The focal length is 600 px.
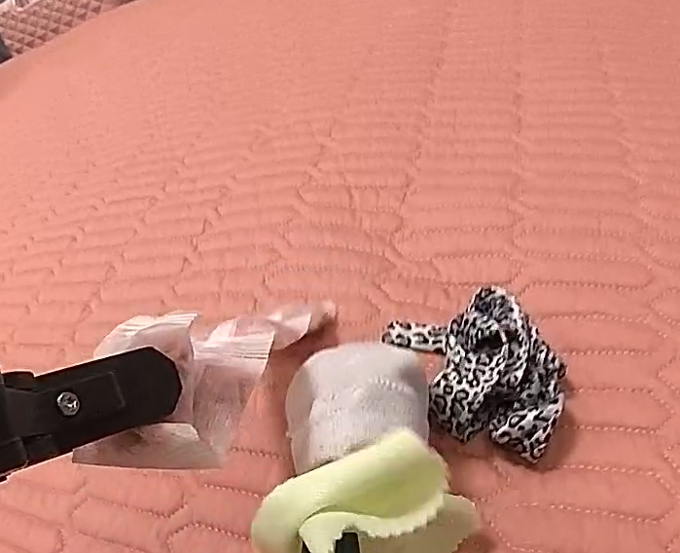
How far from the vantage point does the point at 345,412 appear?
0.539ft

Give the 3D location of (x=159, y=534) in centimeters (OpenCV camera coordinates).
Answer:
(-6.9, 9.5, 20.2)

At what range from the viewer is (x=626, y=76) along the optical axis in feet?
1.212

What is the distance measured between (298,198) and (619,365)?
0.205m

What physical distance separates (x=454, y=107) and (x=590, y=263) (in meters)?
0.174

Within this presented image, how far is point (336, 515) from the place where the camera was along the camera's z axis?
12.3 cm

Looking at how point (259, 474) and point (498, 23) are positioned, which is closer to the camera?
point (259, 474)

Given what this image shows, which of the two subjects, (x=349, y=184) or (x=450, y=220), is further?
(x=349, y=184)

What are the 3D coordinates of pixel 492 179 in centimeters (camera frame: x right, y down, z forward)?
(8.0, -5.3, 30.9)

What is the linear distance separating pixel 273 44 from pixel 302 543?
57.7 cm

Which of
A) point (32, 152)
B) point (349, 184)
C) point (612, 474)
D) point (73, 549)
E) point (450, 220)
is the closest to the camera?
point (612, 474)

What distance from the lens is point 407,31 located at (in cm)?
52.1

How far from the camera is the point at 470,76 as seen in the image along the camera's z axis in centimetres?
41.6

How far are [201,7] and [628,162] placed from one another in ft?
2.707

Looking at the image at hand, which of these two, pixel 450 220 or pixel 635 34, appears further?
pixel 635 34

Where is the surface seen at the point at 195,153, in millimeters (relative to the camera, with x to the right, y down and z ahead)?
(-108, -97, 444)

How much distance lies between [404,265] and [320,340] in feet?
0.180

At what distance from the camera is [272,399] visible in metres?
0.235

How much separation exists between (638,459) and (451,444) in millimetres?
65

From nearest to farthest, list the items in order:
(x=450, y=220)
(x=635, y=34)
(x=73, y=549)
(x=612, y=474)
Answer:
(x=612, y=474)
(x=73, y=549)
(x=450, y=220)
(x=635, y=34)

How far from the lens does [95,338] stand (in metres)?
0.307

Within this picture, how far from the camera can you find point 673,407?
183 millimetres

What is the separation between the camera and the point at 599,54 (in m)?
0.405
